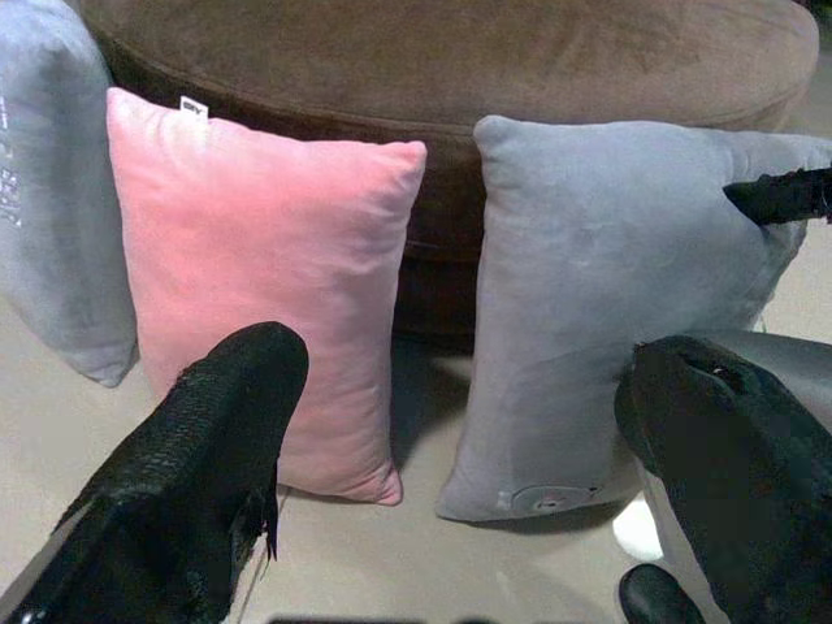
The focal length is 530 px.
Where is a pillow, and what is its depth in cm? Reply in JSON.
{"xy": [252, 226], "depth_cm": 38.6}
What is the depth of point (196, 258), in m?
0.407
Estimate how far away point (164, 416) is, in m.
0.066
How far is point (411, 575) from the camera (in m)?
0.555
